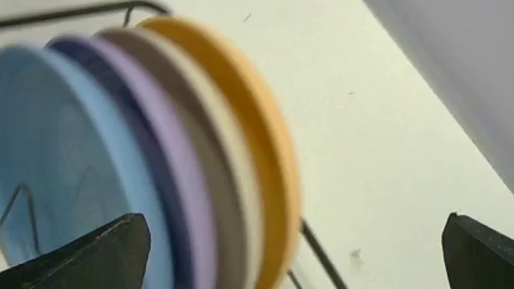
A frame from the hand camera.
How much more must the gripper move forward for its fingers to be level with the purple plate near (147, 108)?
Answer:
approximately 8.3 centimeters
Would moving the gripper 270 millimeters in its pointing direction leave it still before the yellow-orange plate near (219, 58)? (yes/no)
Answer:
no
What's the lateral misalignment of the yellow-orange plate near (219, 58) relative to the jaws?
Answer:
4.0 centimeters to the left
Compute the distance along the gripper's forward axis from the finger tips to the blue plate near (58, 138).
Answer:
approximately 9.8 centimeters
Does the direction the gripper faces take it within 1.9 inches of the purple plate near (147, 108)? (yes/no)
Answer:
no
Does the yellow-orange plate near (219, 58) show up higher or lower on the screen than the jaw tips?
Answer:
higher
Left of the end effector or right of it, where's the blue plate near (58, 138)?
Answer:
left
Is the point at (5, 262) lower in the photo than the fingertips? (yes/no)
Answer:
yes
